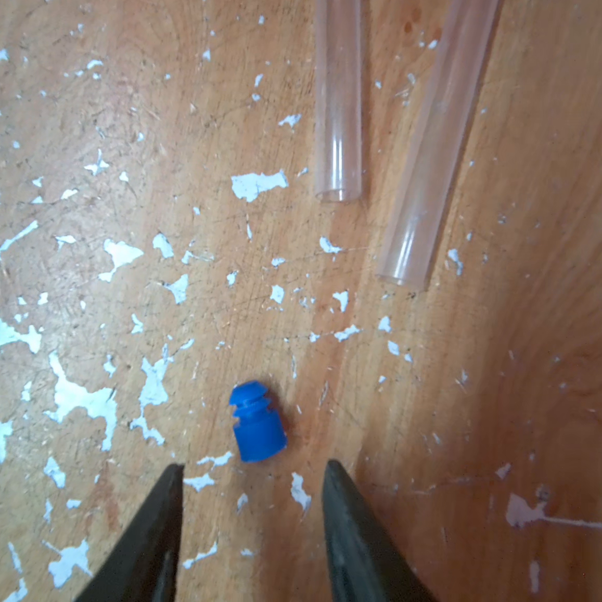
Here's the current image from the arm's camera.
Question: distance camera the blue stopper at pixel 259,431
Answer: It's 112 millimetres away.

